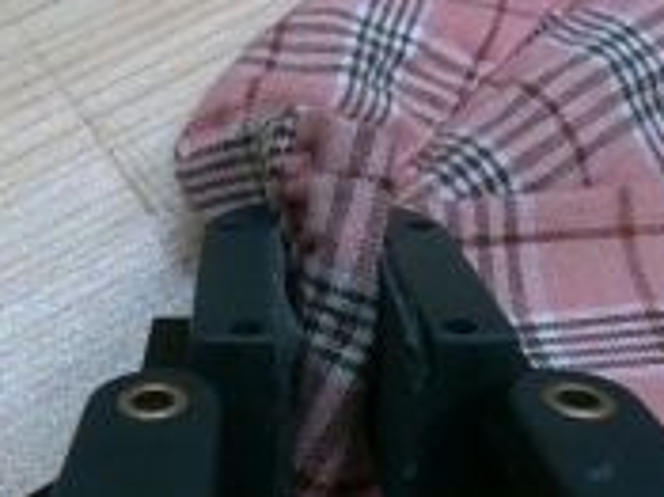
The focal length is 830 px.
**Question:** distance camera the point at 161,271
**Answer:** 11.5 cm

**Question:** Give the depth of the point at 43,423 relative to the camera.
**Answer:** 10.2 cm

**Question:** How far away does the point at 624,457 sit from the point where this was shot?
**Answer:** 6.6 cm

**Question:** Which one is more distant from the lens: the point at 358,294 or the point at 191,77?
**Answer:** The point at 191,77

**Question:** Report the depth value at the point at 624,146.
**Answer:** 11.8 cm

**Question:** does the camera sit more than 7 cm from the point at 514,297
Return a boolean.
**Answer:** True

